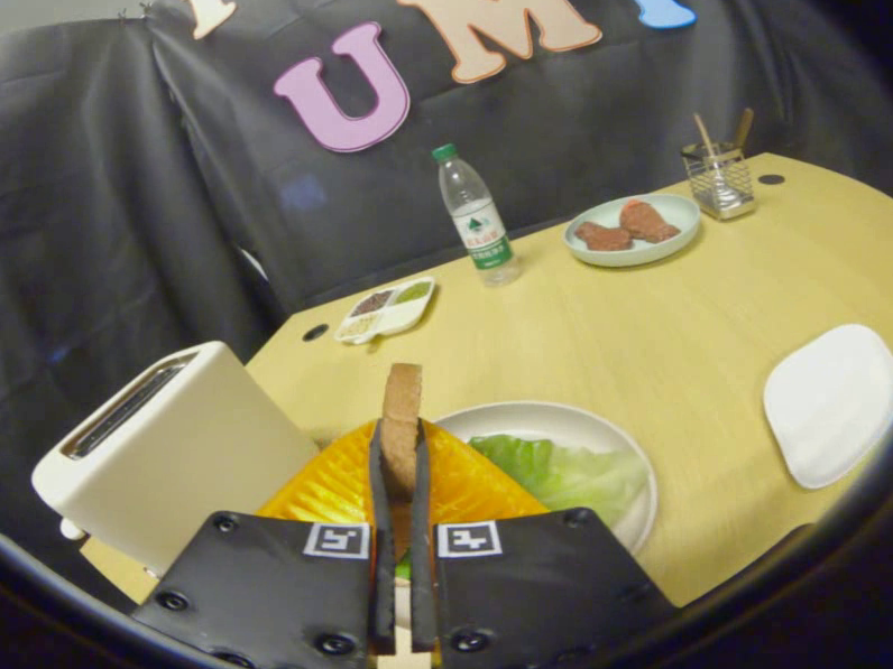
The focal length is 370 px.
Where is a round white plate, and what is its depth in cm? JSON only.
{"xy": [531, 415], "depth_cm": 24.5}
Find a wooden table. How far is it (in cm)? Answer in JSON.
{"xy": [687, 336], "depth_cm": 26.6}
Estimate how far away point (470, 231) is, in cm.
52.1
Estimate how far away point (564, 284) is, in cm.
46.5
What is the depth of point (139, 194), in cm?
78.2
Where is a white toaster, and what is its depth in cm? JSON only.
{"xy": [171, 447], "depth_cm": 17.6}
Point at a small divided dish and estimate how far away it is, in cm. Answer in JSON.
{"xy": [386, 309], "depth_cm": 58.6}
